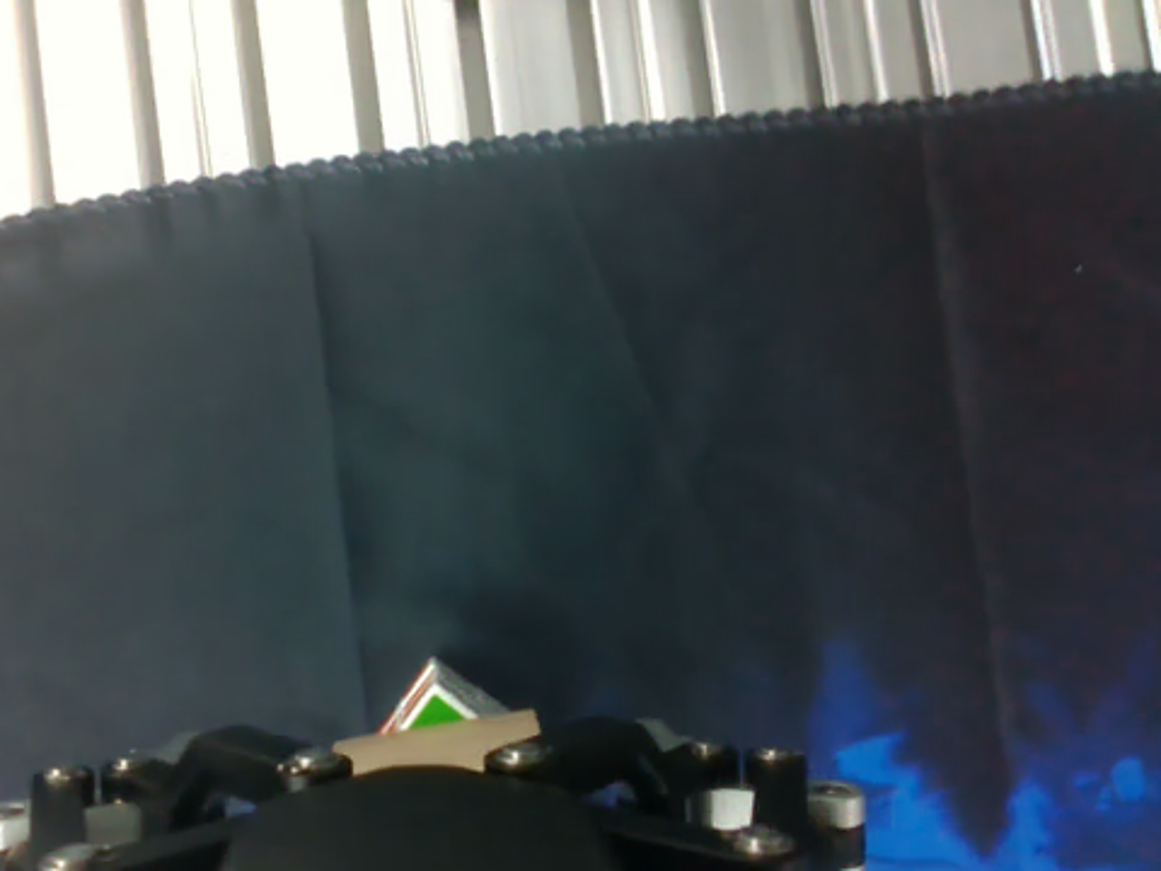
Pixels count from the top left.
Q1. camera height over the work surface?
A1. about 38 centimeters

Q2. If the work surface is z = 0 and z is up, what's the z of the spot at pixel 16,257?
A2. about 0 centimeters

